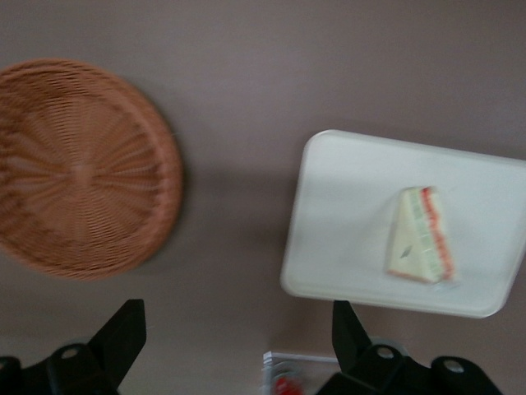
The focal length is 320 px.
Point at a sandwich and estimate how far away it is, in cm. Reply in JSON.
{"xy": [421, 237], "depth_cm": 46.0}
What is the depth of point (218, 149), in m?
0.468
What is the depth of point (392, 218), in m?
0.500
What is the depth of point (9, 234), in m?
0.449
